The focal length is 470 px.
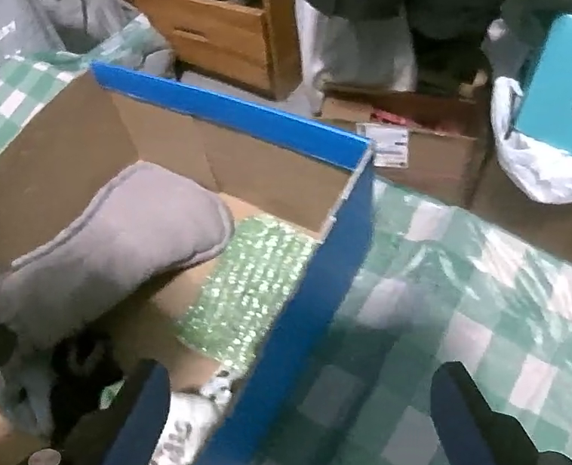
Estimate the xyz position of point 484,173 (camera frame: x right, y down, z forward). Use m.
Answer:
(0.278, -0.084, 0.608)

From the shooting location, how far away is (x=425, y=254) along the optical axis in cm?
29.5

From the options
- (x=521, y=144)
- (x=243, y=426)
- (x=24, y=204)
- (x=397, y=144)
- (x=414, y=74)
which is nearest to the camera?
(x=243, y=426)

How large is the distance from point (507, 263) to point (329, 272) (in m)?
0.140

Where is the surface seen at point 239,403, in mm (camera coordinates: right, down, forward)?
(-18, 66, 173)

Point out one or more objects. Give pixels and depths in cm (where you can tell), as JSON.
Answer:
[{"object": "tablecloth", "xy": [475, 362]}, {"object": "green cloth", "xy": [244, 292], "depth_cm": 29.9}, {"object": "slipper", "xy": [122, 263], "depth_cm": 28.2}]

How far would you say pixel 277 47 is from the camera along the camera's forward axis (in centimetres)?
79.2

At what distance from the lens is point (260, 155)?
0.940 ft

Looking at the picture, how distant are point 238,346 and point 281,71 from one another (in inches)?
26.99

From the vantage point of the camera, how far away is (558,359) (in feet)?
0.858

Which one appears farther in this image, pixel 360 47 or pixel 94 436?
pixel 360 47

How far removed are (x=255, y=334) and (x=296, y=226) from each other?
0.092 metres

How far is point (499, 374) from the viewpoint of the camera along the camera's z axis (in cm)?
26.3

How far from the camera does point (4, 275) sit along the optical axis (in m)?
0.263

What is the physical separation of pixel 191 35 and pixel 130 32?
0.865 ft

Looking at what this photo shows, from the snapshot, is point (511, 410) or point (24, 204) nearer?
point (511, 410)

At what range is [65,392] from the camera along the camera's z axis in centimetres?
24.9

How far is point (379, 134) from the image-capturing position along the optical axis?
0.662 meters
